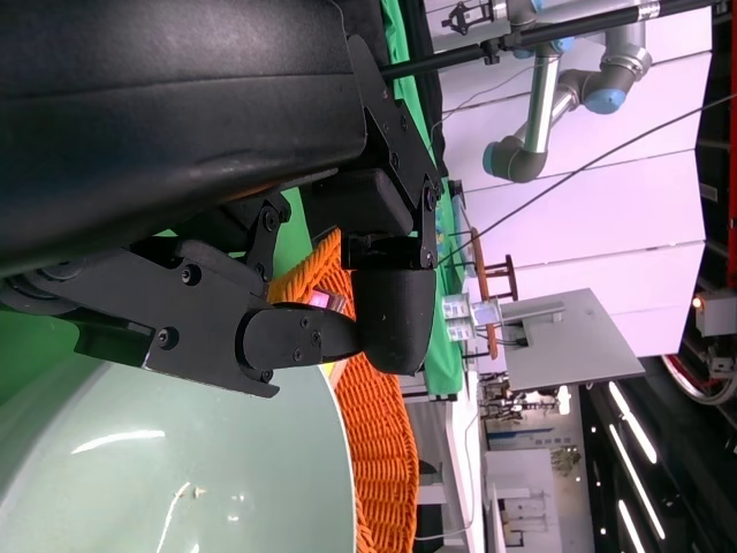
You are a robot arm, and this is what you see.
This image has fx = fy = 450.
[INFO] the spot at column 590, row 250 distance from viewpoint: 2.09 meters
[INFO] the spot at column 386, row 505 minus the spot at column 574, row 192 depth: -1.63 meters
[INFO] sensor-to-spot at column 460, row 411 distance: 1.25 meters
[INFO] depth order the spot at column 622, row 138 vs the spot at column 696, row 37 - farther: the spot at column 622, row 138
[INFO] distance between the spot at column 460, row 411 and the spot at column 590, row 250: 1.24 meters
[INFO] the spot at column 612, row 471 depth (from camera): 5.74 meters
